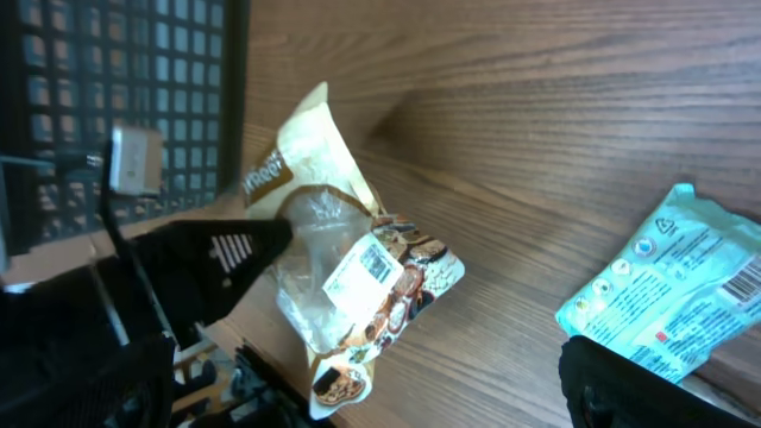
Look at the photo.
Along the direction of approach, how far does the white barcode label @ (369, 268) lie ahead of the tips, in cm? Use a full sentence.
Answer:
The remaining forward travel before the fingers are even with the white barcode label @ (369, 268) is 13 centimetres.
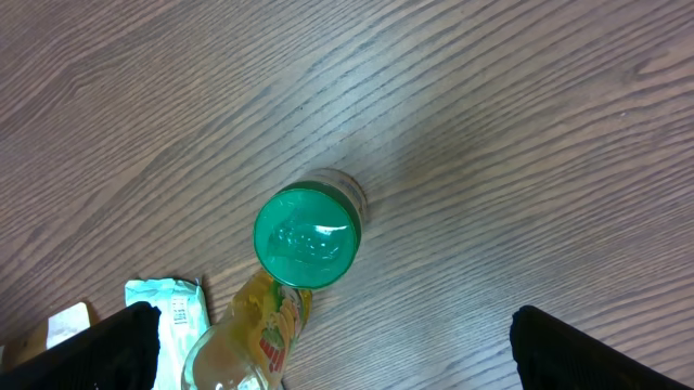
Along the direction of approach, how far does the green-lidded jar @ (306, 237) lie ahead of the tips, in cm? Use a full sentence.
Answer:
The remaining forward travel before the fingers are even with the green-lidded jar @ (306, 237) is 11 centimetres.
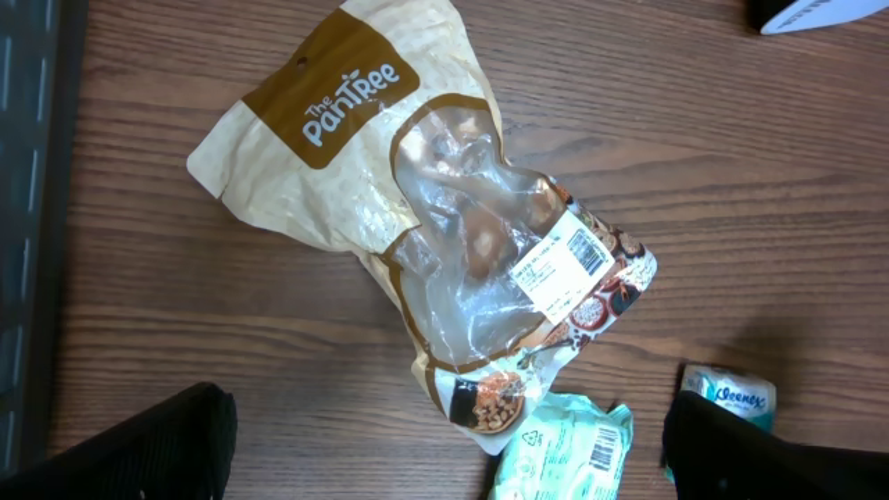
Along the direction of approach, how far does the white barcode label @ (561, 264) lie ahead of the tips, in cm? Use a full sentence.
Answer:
The remaining forward travel before the fingers are even with the white barcode label @ (561, 264) is 13 centimetres.
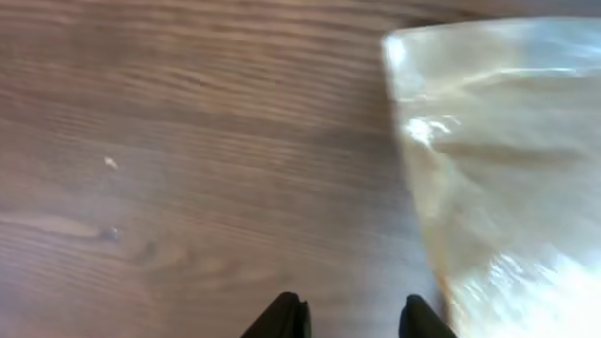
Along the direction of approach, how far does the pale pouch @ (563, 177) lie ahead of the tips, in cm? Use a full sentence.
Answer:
The remaining forward travel before the fingers are even with the pale pouch @ (563, 177) is 7 centimetres.
